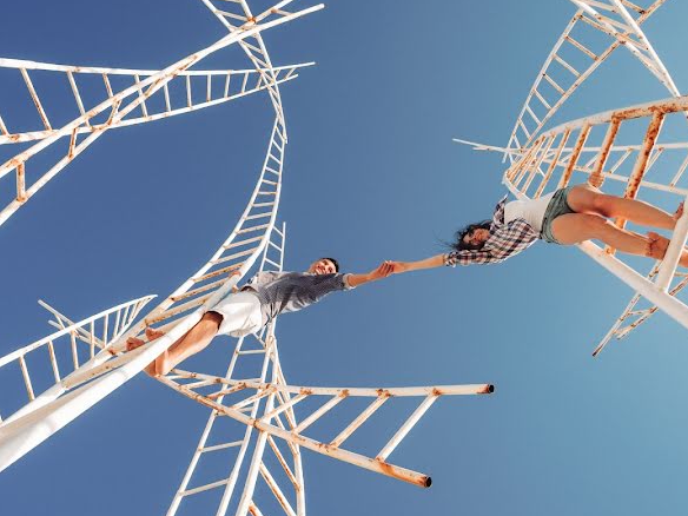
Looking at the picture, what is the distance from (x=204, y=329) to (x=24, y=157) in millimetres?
2098

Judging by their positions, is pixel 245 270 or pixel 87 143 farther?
pixel 245 270

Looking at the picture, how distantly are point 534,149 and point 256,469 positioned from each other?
6.05 meters

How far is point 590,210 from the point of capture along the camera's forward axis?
4267 millimetres

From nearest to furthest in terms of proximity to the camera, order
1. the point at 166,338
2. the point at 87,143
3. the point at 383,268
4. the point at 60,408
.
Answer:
1. the point at 60,408
2. the point at 166,338
3. the point at 87,143
4. the point at 383,268

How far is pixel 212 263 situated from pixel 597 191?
4883mm

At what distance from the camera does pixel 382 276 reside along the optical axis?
544 centimetres

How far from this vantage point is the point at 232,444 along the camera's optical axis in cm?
576

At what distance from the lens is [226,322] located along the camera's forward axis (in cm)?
486

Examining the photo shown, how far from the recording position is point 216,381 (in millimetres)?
5702

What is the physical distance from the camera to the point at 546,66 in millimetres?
7774

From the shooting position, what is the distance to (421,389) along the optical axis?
465 centimetres

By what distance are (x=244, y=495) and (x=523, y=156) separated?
6892mm

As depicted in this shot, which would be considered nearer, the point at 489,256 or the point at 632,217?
the point at 632,217

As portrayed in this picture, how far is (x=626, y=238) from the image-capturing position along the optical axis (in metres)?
3.92

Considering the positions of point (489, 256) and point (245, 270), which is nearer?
point (489, 256)

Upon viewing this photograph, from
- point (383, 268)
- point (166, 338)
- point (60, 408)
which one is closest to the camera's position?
point (60, 408)

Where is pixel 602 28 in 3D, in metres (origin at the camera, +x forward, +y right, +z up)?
(5.37, 2.87, 2.54)

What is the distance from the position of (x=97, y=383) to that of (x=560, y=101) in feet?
24.4

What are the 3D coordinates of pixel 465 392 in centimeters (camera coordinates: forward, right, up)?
(432, 108, -120)

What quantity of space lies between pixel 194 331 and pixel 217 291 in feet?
2.40

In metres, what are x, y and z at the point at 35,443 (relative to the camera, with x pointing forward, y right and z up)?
(2.51, -1.60, -0.96)

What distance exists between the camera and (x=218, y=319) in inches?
190
